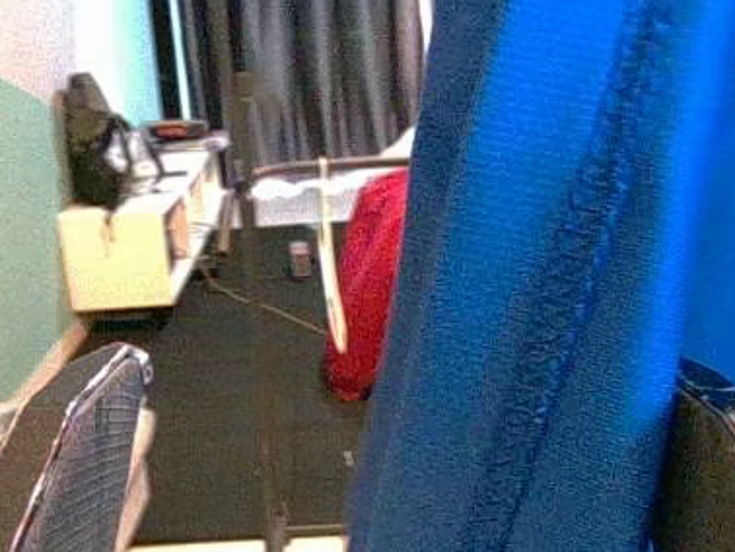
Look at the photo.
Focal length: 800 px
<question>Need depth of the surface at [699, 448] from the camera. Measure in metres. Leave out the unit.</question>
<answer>0.085</answer>
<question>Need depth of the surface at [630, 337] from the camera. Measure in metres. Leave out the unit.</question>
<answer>0.090</answer>
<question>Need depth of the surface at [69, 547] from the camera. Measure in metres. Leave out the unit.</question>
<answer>0.077</answer>
